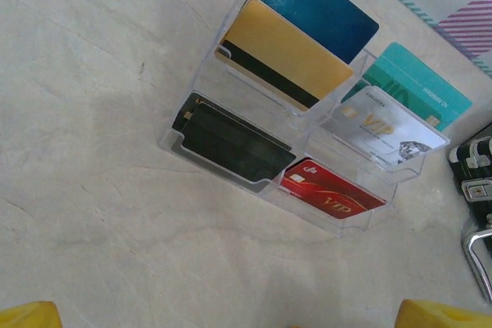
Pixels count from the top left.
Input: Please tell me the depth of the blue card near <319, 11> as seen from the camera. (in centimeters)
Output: about 21.2 centimeters
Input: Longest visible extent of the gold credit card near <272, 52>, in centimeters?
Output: about 8.3 centimeters
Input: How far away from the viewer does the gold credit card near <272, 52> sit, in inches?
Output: about 9.0 inches
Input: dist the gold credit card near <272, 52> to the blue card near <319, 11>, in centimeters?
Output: about 3.8 centimeters
